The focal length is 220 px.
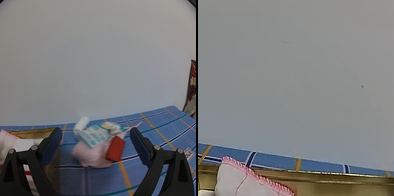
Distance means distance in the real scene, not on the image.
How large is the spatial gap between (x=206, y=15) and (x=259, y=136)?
0.739 ft

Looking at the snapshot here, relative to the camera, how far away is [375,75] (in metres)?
0.326

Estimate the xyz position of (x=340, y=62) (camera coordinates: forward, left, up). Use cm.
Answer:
(32.8, -6.9, 5.4)

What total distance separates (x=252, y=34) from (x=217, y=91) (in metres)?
0.112

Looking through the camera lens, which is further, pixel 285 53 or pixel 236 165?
pixel 285 53

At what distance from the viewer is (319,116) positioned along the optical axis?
0.348 m

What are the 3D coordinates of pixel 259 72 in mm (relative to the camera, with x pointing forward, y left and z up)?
(342, 56, 41)

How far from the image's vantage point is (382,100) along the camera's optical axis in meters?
0.332

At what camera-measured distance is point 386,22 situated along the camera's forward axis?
30.6 centimetres

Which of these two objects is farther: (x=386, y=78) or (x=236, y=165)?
(x=386, y=78)

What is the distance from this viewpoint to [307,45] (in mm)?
327

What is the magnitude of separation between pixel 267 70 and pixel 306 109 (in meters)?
0.086

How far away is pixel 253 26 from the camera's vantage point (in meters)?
0.326

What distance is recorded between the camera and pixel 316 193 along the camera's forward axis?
0.253 m

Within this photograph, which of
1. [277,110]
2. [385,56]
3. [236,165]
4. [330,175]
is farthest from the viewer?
[277,110]

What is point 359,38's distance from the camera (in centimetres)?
31.7

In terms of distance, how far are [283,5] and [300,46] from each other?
0.069 m

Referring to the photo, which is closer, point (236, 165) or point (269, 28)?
point (236, 165)

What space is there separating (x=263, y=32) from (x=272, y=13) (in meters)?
0.033

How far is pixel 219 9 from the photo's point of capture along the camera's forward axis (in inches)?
12.73

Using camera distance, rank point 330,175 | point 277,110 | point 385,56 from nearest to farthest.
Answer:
1. point 330,175
2. point 385,56
3. point 277,110

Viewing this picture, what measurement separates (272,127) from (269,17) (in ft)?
0.582

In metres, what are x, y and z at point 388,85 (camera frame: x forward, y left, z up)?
(0.327, -0.146, 0.026)
